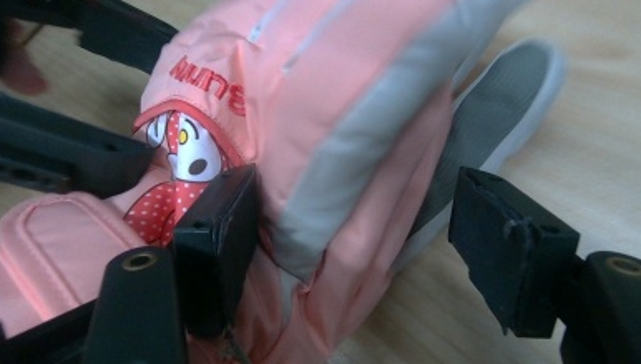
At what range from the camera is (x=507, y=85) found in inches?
5.08

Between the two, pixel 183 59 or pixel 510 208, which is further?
pixel 183 59

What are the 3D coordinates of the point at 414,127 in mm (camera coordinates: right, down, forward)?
(22, -13, 84)

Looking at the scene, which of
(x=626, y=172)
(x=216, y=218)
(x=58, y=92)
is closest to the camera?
(x=216, y=218)

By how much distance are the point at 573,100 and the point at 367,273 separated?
0.363 feet

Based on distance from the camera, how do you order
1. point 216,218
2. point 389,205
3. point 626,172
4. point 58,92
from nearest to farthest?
point 216,218 → point 389,205 → point 626,172 → point 58,92

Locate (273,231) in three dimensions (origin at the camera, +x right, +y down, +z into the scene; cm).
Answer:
(-1.2, 1.2, 9.0)

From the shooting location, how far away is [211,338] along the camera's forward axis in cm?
7.0

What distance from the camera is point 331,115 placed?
7.6cm

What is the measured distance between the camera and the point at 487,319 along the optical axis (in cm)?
12.3

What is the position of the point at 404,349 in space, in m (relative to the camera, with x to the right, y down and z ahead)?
(0.029, 0.058, 0.125)

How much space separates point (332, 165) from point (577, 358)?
56mm

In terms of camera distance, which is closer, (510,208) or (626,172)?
(510,208)

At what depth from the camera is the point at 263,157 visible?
3.52 inches

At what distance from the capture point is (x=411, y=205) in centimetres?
9.6

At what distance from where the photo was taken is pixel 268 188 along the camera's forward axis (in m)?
0.089

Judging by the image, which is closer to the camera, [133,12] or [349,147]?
[349,147]

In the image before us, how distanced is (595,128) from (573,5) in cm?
6.0

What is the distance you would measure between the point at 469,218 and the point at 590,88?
10.2cm

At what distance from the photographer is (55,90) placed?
0.204 meters

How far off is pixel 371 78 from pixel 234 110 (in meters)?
0.035

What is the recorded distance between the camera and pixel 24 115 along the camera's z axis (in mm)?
88

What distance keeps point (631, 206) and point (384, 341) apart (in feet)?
0.323
